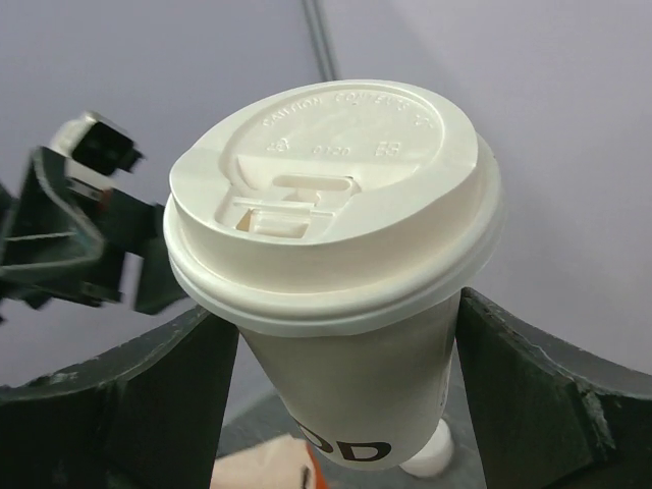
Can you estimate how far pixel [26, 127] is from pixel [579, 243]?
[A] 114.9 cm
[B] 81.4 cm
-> B
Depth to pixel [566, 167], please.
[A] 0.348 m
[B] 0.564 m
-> B
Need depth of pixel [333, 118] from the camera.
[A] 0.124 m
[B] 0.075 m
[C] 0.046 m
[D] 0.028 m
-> A
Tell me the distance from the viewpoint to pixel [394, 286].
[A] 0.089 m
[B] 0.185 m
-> A
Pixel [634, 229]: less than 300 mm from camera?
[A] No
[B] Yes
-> A
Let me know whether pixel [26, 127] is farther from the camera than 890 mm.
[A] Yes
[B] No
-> B
